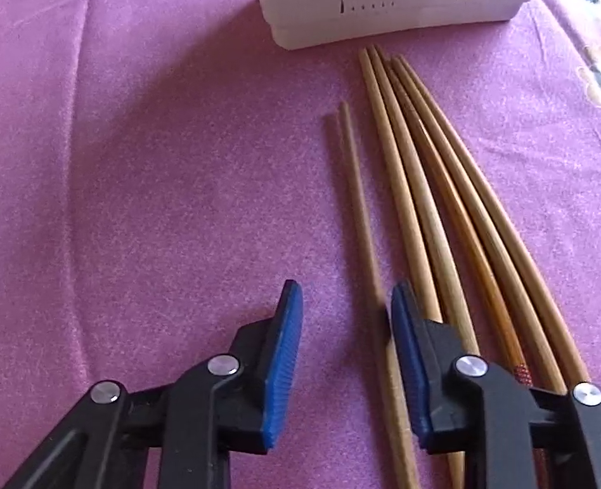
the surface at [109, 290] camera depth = 14.1 centimeters
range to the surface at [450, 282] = 13.1 centimeters
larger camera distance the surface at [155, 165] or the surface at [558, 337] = the surface at [155, 165]
